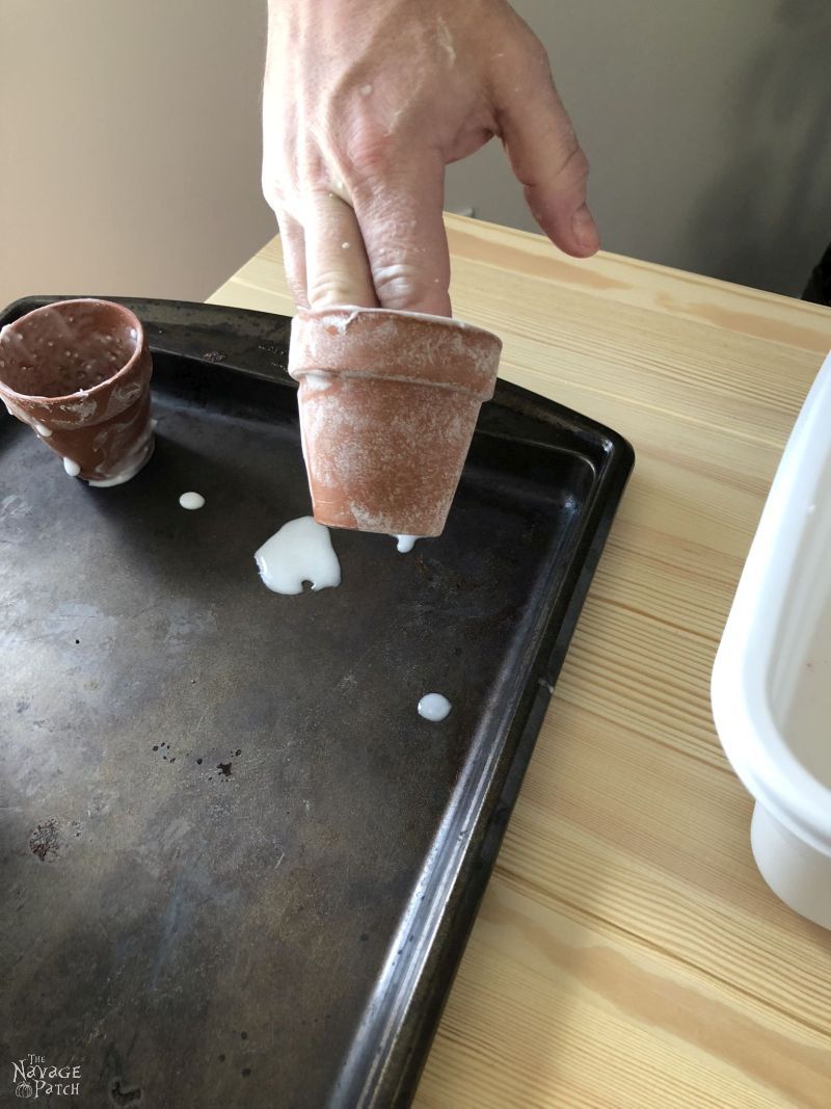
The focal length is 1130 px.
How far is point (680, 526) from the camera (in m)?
0.404
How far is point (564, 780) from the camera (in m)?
0.342
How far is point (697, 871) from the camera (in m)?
0.324
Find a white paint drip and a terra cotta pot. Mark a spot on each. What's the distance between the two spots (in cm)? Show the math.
White paint drip: pixel (298, 558), depth ≈ 40.9 cm
Terra cotta pot: pixel (387, 414), depth ≈ 32.0 cm
Difference in the image plane ≈ 5.4 cm
Depth difference = 40.9 − 32.0 = 8.9 cm
Straight-line distance = √(difference in the image plane² + depth difference²) = √(5.4² + 8.9²) = 10.4 cm
